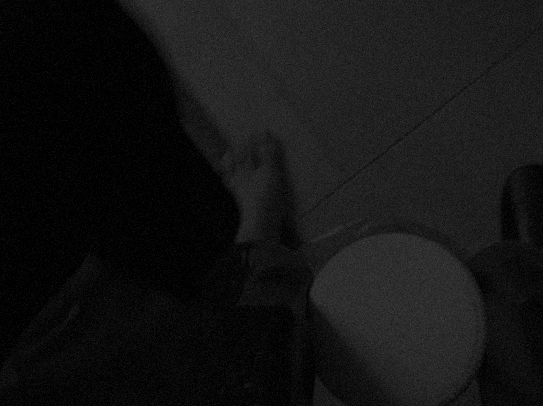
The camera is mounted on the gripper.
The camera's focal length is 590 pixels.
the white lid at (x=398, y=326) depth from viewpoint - 83mm.
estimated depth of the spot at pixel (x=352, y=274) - 87mm.
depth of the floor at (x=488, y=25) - 629mm.
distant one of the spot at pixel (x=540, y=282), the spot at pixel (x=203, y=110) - The spot at pixel (x=203, y=110).
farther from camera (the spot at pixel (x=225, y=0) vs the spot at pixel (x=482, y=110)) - The spot at pixel (x=225, y=0).
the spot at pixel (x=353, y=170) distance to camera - 680mm.
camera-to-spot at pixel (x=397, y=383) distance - 81mm.
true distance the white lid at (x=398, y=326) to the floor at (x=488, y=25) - 623mm.
